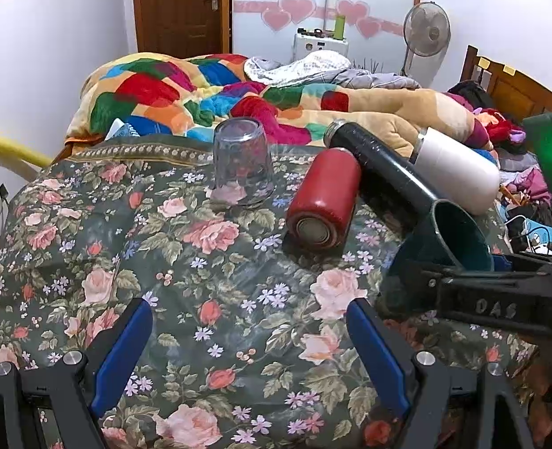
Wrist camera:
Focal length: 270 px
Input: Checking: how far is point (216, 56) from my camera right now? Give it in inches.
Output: 37.1 inches
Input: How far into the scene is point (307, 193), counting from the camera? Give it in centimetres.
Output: 25.0 centimetres
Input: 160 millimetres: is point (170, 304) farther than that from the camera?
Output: Yes
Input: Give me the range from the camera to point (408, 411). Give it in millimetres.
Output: 54 millimetres
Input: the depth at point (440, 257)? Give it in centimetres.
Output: 14.5 centimetres
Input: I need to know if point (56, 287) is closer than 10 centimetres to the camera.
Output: No
